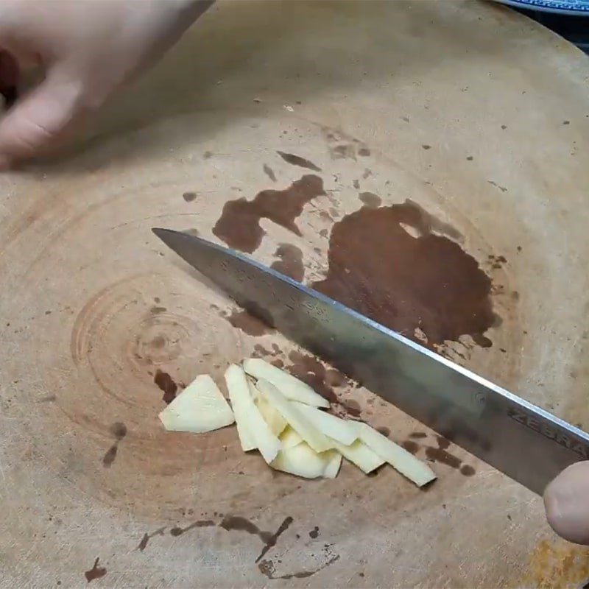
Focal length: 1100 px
1. How far away from the viewer does the chunk of peeled ginger located at column 249, row 417 sit, in cm? Answer in a sentence.
The chunk of peeled ginger located at column 249, row 417 sits about 44.6 cm away.
2. How far away from the viewer does the spot at pixel column 412, row 140 sit, in cm? Answer in a sentence.
The spot at pixel column 412, row 140 sits about 54.1 cm away.
3. How far away from the viewer does the spot at pixel column 115, row 219 sit, in cm? Answer in a sentence.
The spot at pixel column 115, row 219 sits about 50.5 cm away.
4. How far away from the viewer does the spot at pixel column 530, row 102 sit, in cm? Answer in a sentence.
The spot at pixel column 530, row 102 sits about 55.6 cm away.
